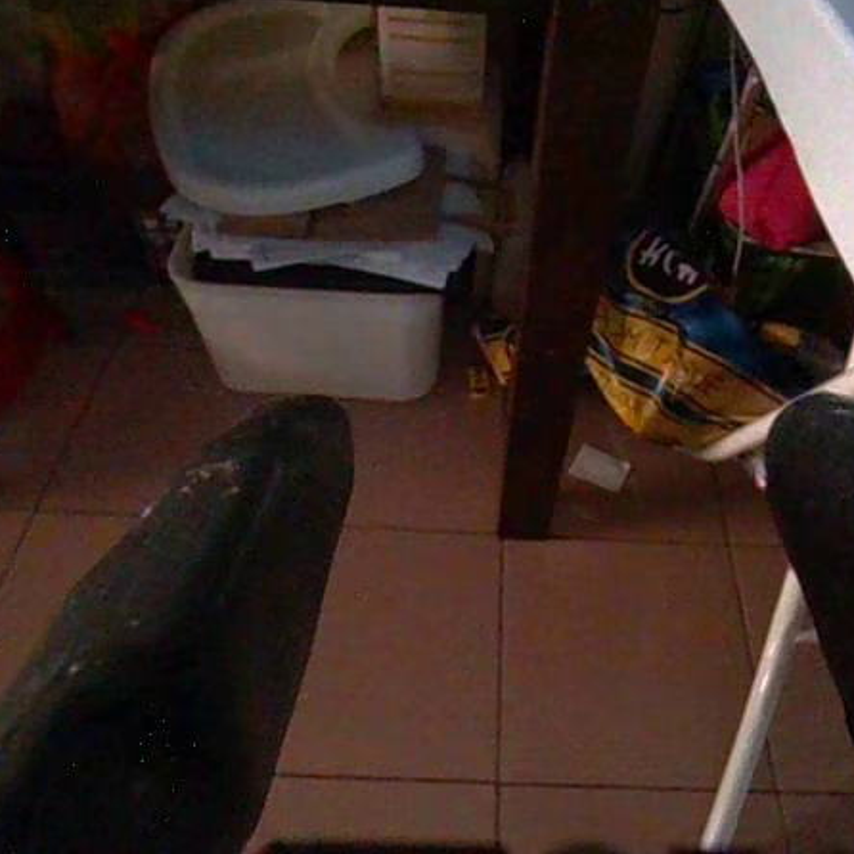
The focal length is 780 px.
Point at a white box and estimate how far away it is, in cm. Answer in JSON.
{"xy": [274, 341], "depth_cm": 96.8}
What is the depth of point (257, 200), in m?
0.84
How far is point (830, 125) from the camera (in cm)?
24.5
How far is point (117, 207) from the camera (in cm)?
106.8
